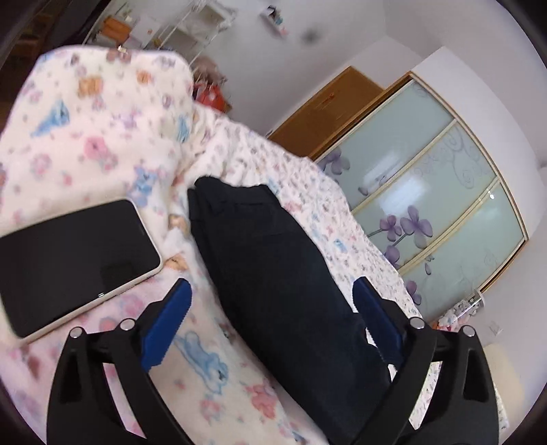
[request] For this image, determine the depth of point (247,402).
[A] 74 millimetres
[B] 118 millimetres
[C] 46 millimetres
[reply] [B]
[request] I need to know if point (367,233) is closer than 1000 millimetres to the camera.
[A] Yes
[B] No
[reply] [B]
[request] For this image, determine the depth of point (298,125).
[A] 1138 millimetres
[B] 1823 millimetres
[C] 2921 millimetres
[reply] [C]
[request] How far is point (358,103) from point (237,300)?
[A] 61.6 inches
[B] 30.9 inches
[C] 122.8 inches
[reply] [C]
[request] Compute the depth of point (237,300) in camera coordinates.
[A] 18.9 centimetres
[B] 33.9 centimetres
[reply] [A]
